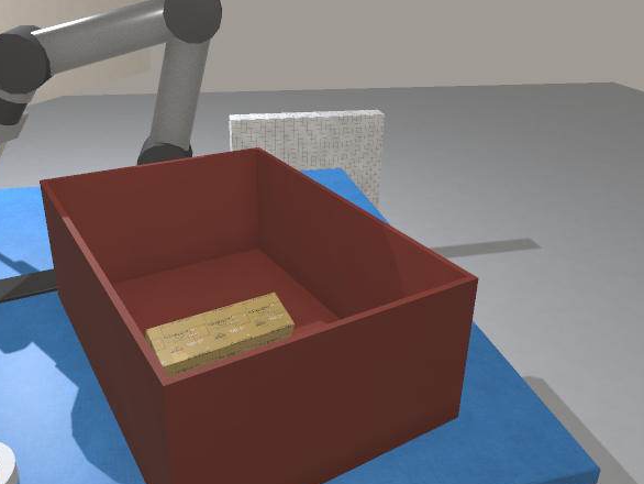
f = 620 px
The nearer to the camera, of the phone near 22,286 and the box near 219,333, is the box.
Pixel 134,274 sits 1.176 m from the camera.
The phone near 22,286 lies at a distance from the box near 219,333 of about 0.457 m.
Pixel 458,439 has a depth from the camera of 0.828 m.
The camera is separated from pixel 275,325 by 0.933 m.
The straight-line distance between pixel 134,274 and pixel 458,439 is 0.666 m.
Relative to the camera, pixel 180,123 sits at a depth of 1.226 m.
